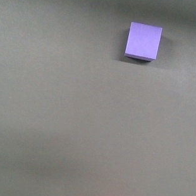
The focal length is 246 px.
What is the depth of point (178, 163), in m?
0.583
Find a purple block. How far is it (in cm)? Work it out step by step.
Position in the image: (143, 41)
Endpoints: (139, 59), (146, 25)
Apparent size = √((146 - 139)² + (59 - 25)²) = 35 px
Real size ≈ 6.7 cm
Distance from the camera = focal length × real size / apparent size = 246 × 6.7 / 35 = 47.1 cm
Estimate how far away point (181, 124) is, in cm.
56.6
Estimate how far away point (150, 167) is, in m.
0.586
